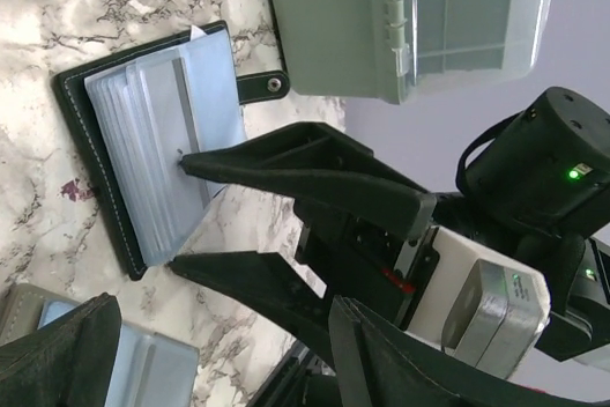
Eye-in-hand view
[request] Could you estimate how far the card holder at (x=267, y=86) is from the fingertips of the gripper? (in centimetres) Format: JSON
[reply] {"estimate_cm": 22.6}
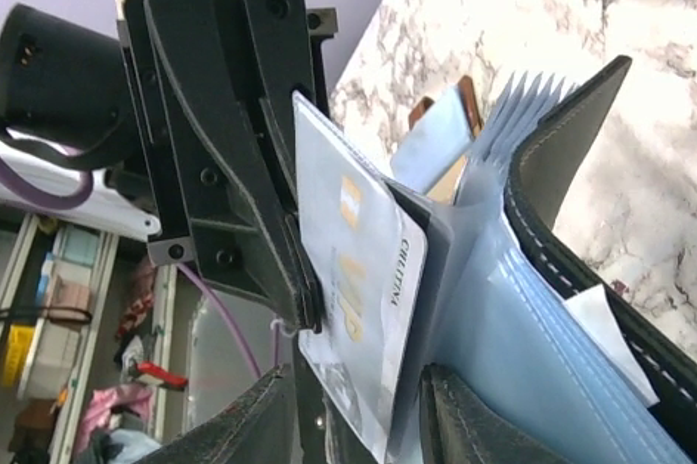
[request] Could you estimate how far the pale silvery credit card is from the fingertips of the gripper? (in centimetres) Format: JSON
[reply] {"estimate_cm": 3.8}
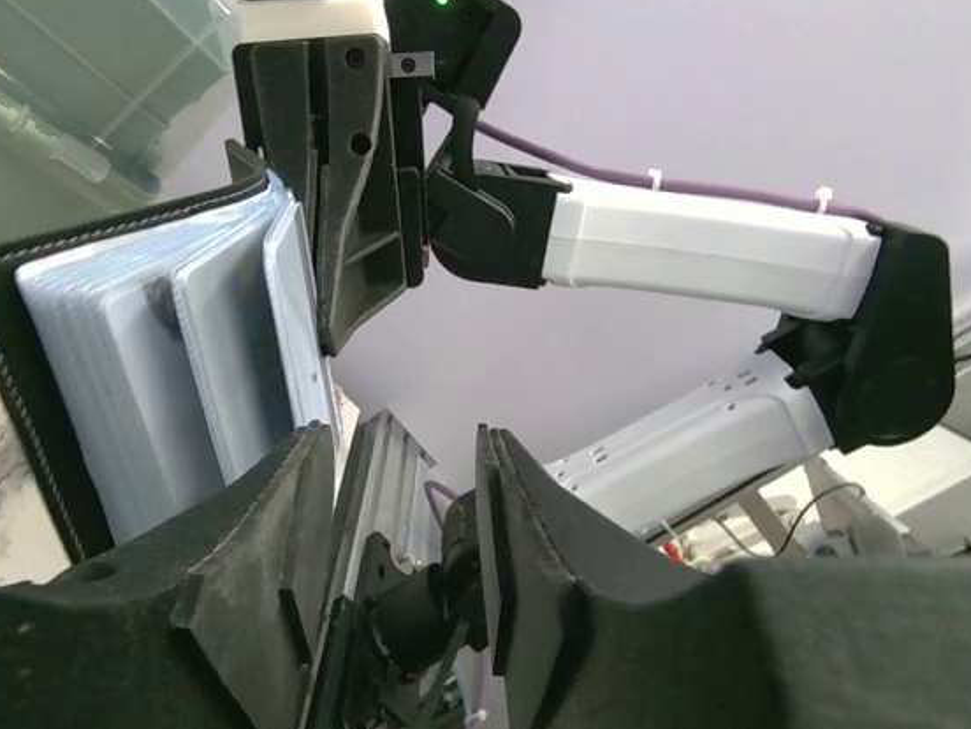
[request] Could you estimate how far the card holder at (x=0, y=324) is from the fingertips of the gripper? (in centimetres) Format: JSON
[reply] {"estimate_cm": 9.7}
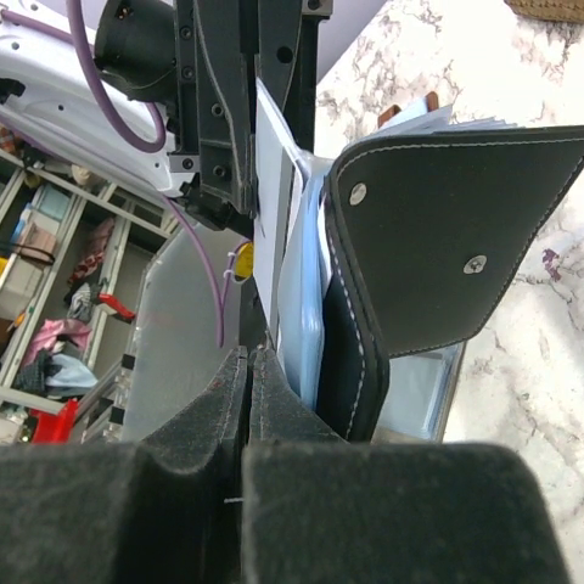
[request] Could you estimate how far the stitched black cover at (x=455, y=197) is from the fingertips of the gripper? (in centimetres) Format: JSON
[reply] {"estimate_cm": 8.1}
